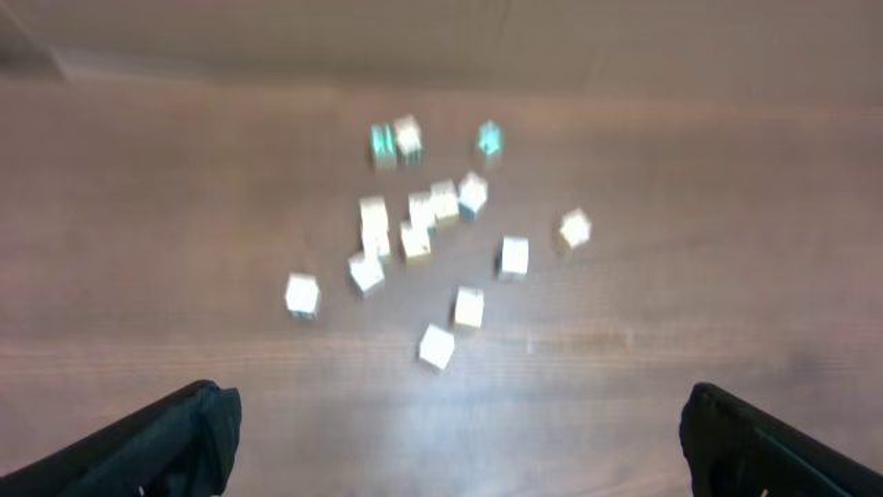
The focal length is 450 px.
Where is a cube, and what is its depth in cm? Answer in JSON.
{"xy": [301, 291], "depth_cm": 48.7}
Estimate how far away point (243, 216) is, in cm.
54.3
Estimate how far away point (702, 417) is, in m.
0.086
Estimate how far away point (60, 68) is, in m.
0.596
